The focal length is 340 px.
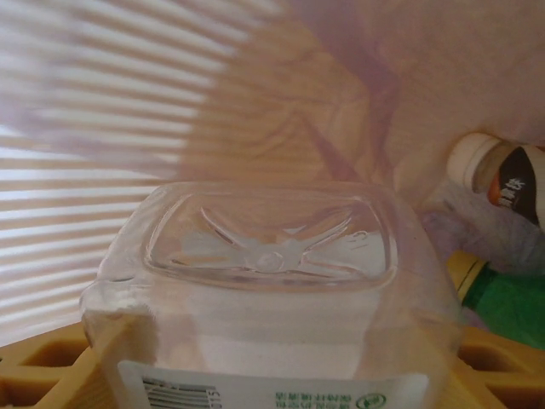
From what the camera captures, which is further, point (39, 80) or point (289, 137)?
point (289, 137)

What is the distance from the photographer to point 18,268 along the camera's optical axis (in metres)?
0.089

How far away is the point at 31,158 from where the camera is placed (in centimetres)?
7.9

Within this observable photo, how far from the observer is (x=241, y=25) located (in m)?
0.077

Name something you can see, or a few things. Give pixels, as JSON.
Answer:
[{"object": "clear bottle", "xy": [272, 273]}]

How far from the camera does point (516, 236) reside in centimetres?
19.2

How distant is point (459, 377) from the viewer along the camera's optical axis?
61mm

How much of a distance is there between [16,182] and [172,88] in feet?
0.144

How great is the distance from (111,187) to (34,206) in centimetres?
1.9

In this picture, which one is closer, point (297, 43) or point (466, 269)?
point (297, 43)

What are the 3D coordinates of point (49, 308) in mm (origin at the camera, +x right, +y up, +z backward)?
(-64, -31, -97)

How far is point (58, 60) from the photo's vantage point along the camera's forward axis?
0.067 m

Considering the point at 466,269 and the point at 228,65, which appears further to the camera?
the point at 466,269

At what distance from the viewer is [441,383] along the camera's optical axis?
0.220ft

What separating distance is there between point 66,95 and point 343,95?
81 mm

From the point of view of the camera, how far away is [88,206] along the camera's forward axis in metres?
0.094

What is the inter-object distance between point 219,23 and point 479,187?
0.560ft

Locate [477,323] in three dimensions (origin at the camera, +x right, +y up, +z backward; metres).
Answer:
(0.113, -0.066, -0.181)
